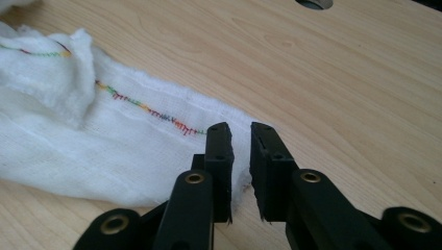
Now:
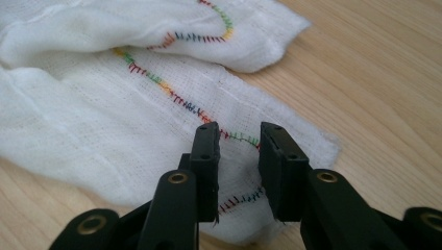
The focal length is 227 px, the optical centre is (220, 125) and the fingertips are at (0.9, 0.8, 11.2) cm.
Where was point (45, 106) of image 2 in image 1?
[57, 141]
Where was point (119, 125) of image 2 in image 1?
[116, 145]
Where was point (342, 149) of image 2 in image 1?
[298, 160]
